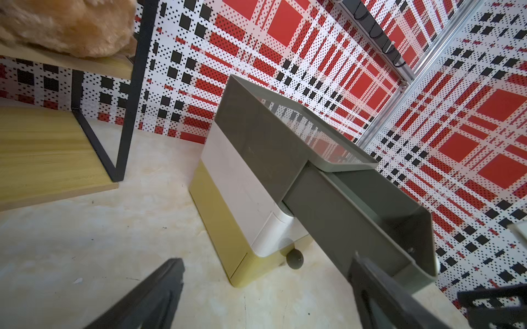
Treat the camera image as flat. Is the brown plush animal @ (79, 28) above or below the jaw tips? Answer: In the camera image, the brown plush animal @ (79, 28) is above the jaw tips.
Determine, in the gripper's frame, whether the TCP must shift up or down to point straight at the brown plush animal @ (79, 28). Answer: In the gripper's own frame, the vertical direction toward the brown plush animal @ (79, 28) is up.
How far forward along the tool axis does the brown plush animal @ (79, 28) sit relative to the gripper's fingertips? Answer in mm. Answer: To be level with the brown plush animal @ (79, 28), the gripper must still advance 106 mm.
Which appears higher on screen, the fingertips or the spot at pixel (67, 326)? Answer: The fingertips are higher in the image.
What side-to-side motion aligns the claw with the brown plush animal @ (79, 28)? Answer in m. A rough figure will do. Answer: The arm's lateral step to align the jaws with the brown plush animal @ (79, 28) is 0.14 m to the left.
